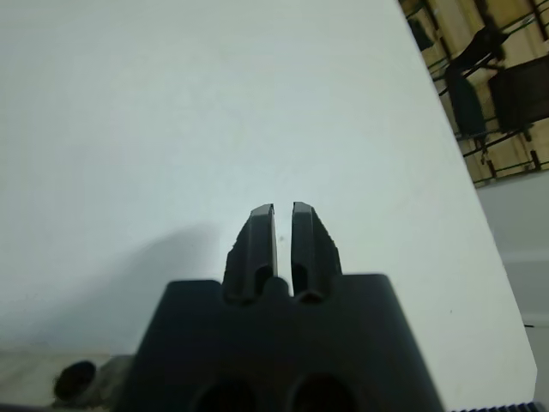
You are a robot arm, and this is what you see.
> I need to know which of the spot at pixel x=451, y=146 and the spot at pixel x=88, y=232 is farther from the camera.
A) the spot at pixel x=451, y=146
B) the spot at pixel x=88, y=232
A
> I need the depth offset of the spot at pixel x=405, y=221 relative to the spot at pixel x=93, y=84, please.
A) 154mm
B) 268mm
A
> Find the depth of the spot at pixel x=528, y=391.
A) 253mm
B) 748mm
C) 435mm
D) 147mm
C
